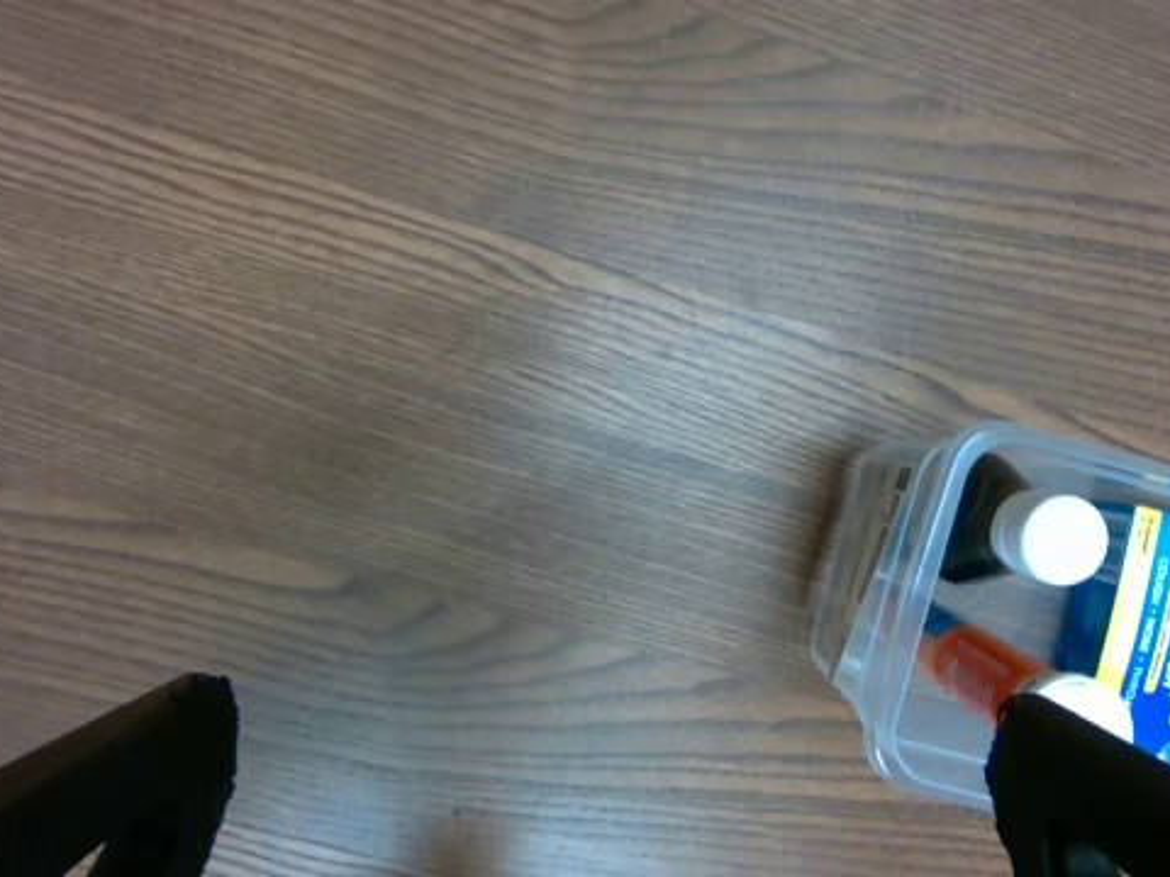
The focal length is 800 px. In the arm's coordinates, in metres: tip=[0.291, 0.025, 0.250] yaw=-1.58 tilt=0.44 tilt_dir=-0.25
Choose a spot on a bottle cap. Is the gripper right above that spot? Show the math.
Bottle cap: pixel (1049, 524)
Spot straight below the gripper: (543, 500)
Offset right in the image ~ 0.159 m
Offset up in the image ~ 0.004 m
Image right, in the arm's axes = (cos(yaw), sin(yaw)) = (cos(-1.58), sin(-1.58)) = (-0.009, -1.000)
Image up, in the arm's axes = (-sin(yaw), cos(yaw)) = (1.000, -0.009)
Move = offset right * image right + offset up * image up = 0.159 * (-0.009, -1.000) + 0.004 * (1.000, -0.009) = (0.003, -0.159) m
Goal = tip + move = (0.291, 0.025) + (0.003, -0.159) = (0.294, -0.134) m
Length of the move = sqrt(0.003**2 + (-0.159)**2) = 0.159 m
Lined up (within 0.02 m)? 0.159 >= 0.02, so no
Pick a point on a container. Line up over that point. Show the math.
Container: pixel (881, 585)
Spot straight below the gripper: (543, 500)
Offset right in the image ~ 0.118 m
Offset up in the image ~ -0.022 m
Image right, in the arm's axes = (cos(yaw), sin(yaw)) = (cos(-1.58), sin(-1.58)) = (-0.009, -1.000)
Image up, in the arm's axes = (-sin(yaw), cos(yaw)) = (1.000, -0.009)
Move = offset right * image right + offset up * image up = 0.118 * (-0.009, -1.000) + (-0.022) * (1.000, -0.009) = (-0.023, -0.118) m
Goal = tip + move = (0.291, 0.025) + (-0.023, -0.118) = (0.268, -0.093) m
Length of the move = sqrt((-0.023)**2 + (-0.118)**2) = 0.120 m
Lined up to begin with (within 0.02 m)? 0.120 >= 0.02, so no
